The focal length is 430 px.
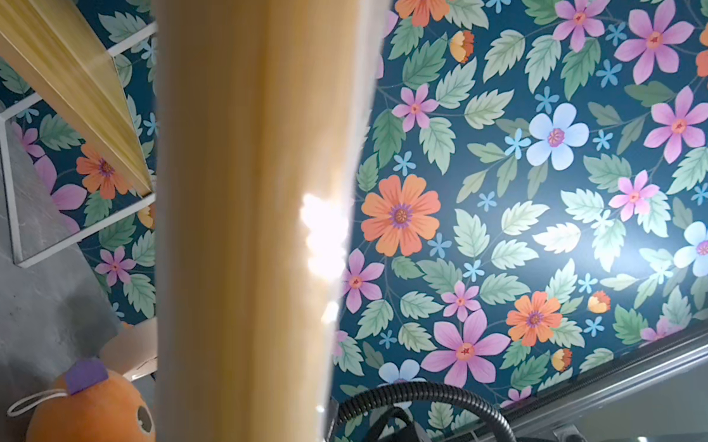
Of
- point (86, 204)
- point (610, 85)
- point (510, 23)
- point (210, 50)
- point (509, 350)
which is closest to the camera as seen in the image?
point (210, 50)

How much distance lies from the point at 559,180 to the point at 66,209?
2.458 feet

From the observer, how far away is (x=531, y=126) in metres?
0.715

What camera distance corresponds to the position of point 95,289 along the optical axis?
511 millimetres

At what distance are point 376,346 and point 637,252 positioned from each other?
0.425 m

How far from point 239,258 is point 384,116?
2.083 ft

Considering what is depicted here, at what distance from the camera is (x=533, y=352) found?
2.604ft

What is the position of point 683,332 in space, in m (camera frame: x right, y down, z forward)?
(0.514, 0.176, 0.846)

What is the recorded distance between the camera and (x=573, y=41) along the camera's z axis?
0.706m

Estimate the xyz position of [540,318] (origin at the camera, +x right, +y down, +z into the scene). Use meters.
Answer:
(0.287, 0.152, 0.783)

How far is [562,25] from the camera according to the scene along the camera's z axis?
69.7 centimetres

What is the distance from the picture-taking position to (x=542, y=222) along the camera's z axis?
74.9 centimetres

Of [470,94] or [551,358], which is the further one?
[551,358]

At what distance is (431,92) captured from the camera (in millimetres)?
669

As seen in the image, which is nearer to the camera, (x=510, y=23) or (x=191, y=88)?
(x=191, y=88)

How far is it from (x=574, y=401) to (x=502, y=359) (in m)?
0.130

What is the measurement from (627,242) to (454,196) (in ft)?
0.938

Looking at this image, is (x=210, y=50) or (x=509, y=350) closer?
(x=210, y=50)

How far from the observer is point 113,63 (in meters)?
0.447

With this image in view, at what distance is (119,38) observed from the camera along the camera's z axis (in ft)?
1.781

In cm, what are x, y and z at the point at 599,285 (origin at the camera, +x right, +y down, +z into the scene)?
(37.3, 10.1, 79.6)

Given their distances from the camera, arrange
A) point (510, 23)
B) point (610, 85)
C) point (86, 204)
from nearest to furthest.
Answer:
point (86, 204)
point (510, 23)
point (610, 85)

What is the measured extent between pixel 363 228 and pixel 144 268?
350 mm
